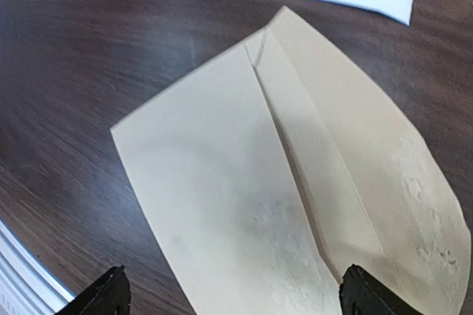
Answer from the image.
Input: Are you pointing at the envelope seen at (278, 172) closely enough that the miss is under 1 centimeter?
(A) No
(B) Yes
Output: (A)
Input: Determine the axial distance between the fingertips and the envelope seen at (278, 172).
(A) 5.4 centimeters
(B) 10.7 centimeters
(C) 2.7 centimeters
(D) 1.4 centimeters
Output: (A)
